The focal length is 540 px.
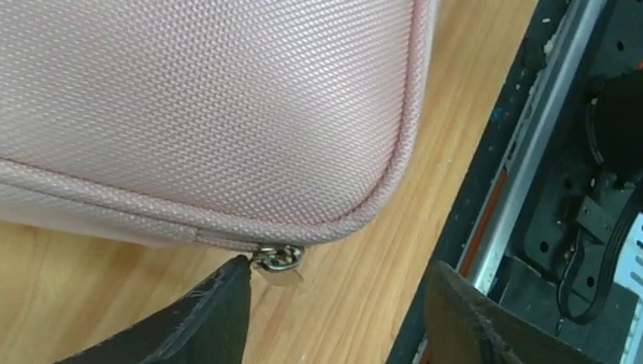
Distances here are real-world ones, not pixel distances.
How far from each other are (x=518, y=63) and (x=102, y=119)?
0.823 feet

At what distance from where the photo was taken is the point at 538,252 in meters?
0.286

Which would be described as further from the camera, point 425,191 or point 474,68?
point 474,68

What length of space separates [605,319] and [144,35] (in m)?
0.296

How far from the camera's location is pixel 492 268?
0.281 m

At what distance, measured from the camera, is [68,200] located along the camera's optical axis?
12.1cm

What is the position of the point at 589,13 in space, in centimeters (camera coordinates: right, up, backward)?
(16.7, 10.5, -33.2)

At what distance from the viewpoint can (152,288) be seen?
0.211m

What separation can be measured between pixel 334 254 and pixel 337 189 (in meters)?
0.112

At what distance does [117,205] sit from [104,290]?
9.7 cm

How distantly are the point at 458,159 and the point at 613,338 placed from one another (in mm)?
147

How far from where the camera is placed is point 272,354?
0.227m

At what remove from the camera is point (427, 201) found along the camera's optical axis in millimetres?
267

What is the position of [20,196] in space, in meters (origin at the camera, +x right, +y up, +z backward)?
(-0.066, -0.003, -0.119)

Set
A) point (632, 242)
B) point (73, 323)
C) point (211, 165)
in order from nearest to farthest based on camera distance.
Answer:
point (211, 165)
point (73, 323)
point (632, 242)

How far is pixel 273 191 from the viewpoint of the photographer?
13.2 centimetres

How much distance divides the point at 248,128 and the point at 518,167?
8.40 inches

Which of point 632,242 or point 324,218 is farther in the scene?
point 632,242

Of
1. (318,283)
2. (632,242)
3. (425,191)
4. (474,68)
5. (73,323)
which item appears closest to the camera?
(73,323)

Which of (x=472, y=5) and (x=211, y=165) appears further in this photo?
(x=472, y=5)

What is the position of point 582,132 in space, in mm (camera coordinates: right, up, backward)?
(151, 29, -304)

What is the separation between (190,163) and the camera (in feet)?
0.411

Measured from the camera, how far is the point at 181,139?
4.89 inches
